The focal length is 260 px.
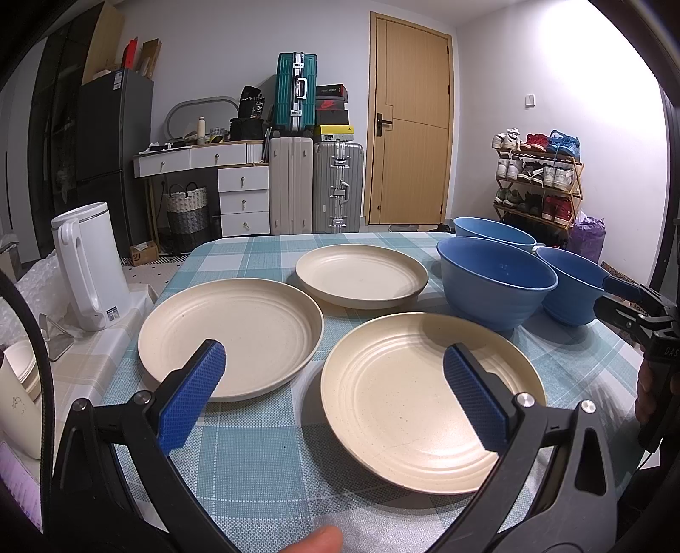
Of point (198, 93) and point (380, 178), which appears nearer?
point (198, 93)

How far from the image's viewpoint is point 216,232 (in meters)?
2.106

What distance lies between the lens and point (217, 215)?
2028 mm

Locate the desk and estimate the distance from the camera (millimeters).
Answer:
(255, 460), 158 millimeters

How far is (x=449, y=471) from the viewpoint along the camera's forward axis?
134 millimetres

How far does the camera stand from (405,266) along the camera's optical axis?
0.492 metres

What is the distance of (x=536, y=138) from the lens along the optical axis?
4.637 feet

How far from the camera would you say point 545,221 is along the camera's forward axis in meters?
1.413

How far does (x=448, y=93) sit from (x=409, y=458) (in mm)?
3450

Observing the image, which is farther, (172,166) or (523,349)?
(172,166)

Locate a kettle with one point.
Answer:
(91, 264)

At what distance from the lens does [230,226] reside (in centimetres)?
200.0

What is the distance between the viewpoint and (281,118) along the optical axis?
5.962ft

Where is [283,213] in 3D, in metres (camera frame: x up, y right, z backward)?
(0.422, -0.394, -2.053)

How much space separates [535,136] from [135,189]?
10.963 feet

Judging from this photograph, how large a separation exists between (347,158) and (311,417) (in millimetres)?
2019

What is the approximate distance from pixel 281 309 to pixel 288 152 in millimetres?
1792

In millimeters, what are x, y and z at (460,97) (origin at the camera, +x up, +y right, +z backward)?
(2089, 1598, -2437)

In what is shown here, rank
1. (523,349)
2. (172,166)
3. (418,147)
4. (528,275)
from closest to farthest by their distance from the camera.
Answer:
1. (523,349)
2. (528,275)
3. (172,166)
4. (418,147)
